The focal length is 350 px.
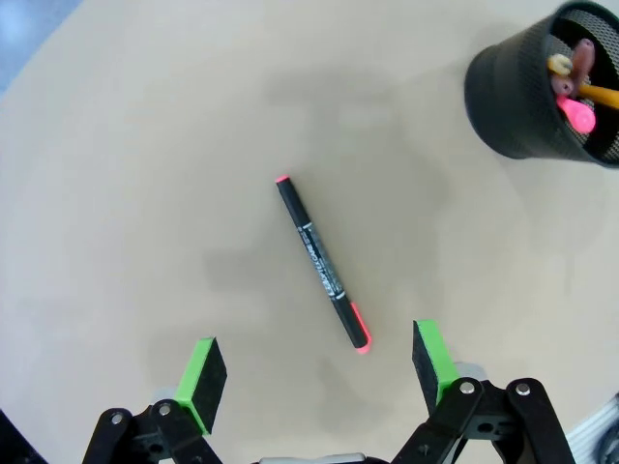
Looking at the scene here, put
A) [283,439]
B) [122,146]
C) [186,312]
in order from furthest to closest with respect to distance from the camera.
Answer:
1. [283,439]
2. [186,312]
3. [122,146]

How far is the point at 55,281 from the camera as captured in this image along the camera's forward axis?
0.25 m

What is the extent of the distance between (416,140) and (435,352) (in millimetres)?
147

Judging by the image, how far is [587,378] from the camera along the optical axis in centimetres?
25.6

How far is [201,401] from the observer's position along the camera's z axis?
4.36 inches

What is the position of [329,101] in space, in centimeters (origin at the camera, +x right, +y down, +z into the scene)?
(1.2, -8.7, 21.2)

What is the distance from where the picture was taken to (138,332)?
0.26 m

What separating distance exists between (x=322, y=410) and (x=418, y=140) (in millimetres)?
221

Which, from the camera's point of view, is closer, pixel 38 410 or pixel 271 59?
pixel 271 59

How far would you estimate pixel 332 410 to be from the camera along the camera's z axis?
10.55 inches

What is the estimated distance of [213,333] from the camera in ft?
0.84

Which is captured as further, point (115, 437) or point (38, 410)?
point (38, 410)

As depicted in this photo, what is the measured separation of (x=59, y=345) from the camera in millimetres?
270

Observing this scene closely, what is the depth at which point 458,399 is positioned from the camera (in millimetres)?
89

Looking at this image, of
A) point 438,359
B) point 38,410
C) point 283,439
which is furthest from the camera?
point 38,410

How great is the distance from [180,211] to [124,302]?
0.09 meters

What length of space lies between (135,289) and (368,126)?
0.687 feet

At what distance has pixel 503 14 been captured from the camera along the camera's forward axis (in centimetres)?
18.9

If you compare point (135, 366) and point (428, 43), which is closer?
point (428, 43)

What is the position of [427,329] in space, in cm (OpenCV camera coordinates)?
(4.5, 3.5, 12.9)

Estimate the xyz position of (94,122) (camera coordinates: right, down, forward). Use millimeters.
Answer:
(-163, -88, 219)

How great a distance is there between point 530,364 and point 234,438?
274 millimetres

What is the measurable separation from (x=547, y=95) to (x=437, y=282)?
154 mm
